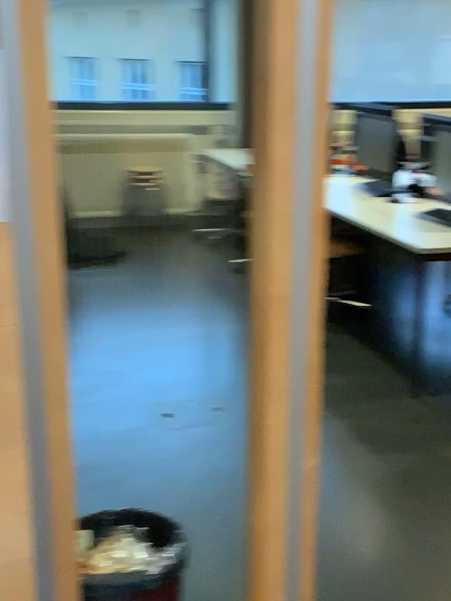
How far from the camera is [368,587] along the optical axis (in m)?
2.69

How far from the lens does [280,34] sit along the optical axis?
170 cm

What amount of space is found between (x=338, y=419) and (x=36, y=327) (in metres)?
2.40

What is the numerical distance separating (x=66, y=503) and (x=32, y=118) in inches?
30.9

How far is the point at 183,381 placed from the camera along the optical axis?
14.1ft

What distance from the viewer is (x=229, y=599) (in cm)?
246

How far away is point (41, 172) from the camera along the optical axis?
166 centimetres

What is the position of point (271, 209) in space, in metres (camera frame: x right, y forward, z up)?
(0.09, 1.80, 0.18)

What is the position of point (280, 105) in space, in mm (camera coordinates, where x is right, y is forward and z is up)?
(106, 1737, 379)

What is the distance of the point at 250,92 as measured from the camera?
1766 mm

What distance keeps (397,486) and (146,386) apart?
4.68 feet

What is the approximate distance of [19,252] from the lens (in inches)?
65.4

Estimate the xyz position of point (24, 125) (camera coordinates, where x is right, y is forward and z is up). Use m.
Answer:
(-0.35, 1.60, 0.31)

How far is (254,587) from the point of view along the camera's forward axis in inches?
80.5

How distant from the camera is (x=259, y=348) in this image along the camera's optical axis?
191 centimetres
